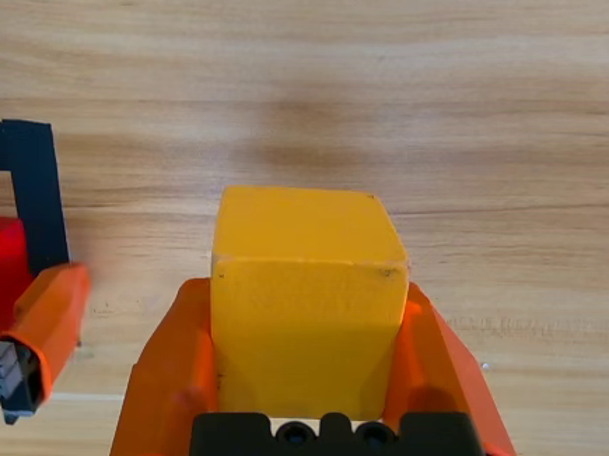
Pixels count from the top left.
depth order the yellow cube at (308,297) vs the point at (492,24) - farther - the point at (492,24)
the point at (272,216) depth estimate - 127 millimeters
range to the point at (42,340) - 181 millimeters
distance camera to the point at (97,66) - 207 millimeters
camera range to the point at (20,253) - 225 millimeters
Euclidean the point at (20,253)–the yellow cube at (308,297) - 166 millimeters
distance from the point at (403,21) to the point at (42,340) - 170 millimeters
